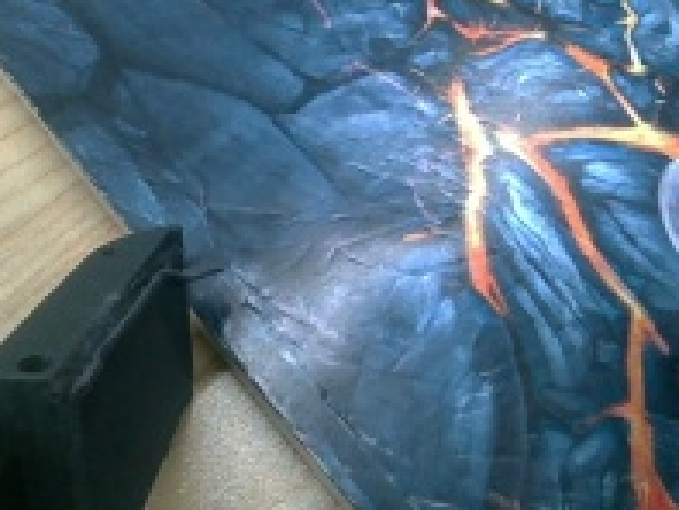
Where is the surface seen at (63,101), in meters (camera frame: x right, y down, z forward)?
(-0.042, -0.023, 0.115)

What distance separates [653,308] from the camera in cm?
10.6

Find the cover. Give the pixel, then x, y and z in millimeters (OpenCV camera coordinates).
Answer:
(460, 80), at (20, -29, 121)

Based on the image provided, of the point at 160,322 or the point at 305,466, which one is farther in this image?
the point at 305,466

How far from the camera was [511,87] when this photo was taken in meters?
0.122

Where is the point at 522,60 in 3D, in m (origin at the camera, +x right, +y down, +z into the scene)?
(0.031, -0.033, 0.124)

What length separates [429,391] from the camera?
0.099 metres

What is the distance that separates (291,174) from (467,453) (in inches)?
1.85

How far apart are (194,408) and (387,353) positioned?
27 mm

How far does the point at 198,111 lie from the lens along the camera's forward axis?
116mm

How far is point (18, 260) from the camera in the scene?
111 millimetres

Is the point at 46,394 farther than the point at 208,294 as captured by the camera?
No

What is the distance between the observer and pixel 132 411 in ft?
0.242

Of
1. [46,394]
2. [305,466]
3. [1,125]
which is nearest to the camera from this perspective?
[46,394]

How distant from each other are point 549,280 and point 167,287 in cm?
5.5

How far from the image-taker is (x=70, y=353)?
0.065 meters

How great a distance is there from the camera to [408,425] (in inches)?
3.82
